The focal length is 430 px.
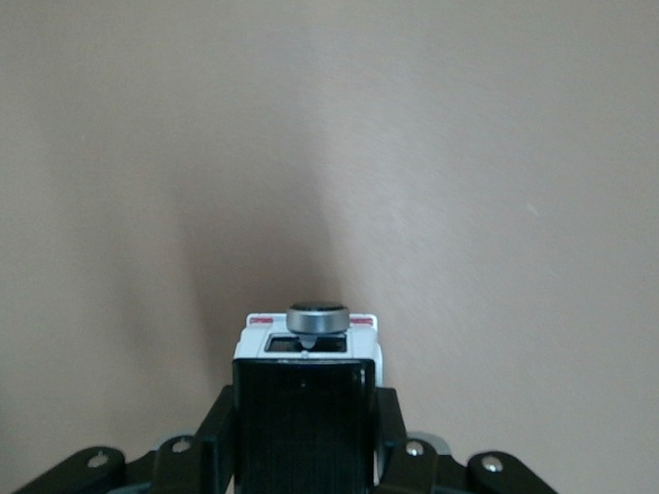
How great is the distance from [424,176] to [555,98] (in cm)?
7.4

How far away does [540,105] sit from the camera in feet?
0.676

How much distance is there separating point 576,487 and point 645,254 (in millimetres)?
124

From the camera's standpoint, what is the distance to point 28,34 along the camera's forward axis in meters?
0.201

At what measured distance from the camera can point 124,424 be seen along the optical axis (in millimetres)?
209

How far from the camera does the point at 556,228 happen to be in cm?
20.8

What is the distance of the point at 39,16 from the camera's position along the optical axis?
201 mm

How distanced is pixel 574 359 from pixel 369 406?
135mm

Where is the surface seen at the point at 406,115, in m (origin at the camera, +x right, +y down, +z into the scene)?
(0.037, -0.062, 0.205)

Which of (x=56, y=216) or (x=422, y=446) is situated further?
(x=56, y=216)

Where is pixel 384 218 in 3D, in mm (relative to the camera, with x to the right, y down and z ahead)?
(26, -14, 207)

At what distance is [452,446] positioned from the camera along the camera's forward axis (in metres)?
0.212

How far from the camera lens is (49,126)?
203 mm

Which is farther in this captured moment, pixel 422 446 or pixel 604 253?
pixel 604 253

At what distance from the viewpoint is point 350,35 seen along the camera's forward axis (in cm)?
20.3

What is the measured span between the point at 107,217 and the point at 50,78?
0.068 meters

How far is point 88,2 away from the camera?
201 mm

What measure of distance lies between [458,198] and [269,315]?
10.7 cm

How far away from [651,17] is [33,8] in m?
0.290

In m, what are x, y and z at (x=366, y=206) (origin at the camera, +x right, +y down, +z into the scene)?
(0.018, -0.019, 0.207)

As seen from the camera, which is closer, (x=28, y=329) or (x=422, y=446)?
(x=422, y=446)
